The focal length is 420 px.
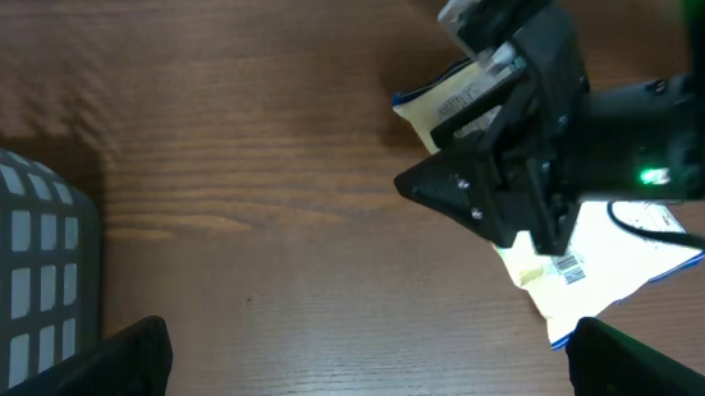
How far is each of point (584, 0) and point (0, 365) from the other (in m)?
0.463

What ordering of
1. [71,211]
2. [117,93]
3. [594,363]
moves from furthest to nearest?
[117,93] > [71,211] > [594,363]

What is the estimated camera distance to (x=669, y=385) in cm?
6.3

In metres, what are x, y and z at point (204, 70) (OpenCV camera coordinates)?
(-0.122, -0.105, 0.344)

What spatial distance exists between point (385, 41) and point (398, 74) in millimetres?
30

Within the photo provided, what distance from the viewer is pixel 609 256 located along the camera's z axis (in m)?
0.302

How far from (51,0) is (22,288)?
0.857 ft

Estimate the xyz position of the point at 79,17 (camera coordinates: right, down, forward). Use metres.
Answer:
(-0.230, -0.153, 0.354)

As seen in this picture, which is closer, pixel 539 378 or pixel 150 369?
pixel 150 369

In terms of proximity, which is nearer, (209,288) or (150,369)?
(150,369)

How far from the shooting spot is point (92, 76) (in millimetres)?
348

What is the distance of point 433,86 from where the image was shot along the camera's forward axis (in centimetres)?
31.5

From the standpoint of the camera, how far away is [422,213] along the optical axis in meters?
0.323

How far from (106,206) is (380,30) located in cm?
26.3

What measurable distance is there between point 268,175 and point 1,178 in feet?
0.527

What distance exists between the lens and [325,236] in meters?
0.325

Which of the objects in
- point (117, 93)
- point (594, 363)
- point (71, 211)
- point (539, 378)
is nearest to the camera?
point (594, 363)

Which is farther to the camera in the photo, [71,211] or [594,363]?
[71,211]

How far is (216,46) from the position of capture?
13.61 inches

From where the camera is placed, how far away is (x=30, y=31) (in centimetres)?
35.5

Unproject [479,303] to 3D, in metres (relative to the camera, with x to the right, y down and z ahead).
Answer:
(0.097, 0.080, 0.314)

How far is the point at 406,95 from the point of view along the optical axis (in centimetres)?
32.6

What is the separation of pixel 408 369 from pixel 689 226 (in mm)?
245
